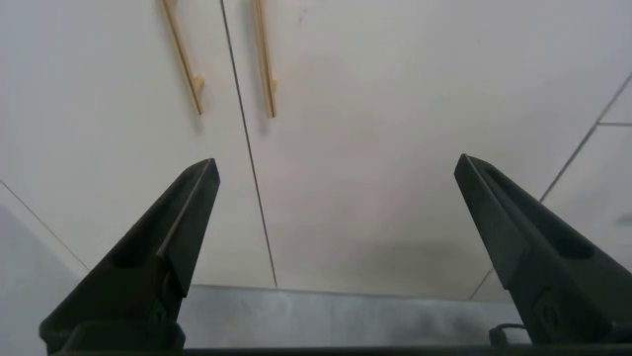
Estimate the distance from the camera to the spot at pixel (68, 80).
1. 713 mm
2. 349 mm
3. 244 mm
4. 499 mm
2. 349 mm
In this image, which is closer: the spot at pixel (549, 90) or the spot at pixel (112, 202)?
1. the spot at pixel (112, 202)
2. the spot at pixel (549, 90)
2. the spot at pixel (549, 90)
Which is at a greater distance from the camera, the spot at pixel (116, 162) or the spot at pixel (270, 76)?
1. the spot at pixel (116, 162)
2. the spot at pixel (270, 76)
1. the spot at pixel (116, 162)
When you look at this photo, can you tell me which of the two, the spot at pixel (436, 24) or the spot at pixel (575, 108), is positioned farther away from the camera that took it?
1. the spot at pixel (436, 24)
2. the spot at pixel (575, 108)
2. the spot at pixel (575, 108)
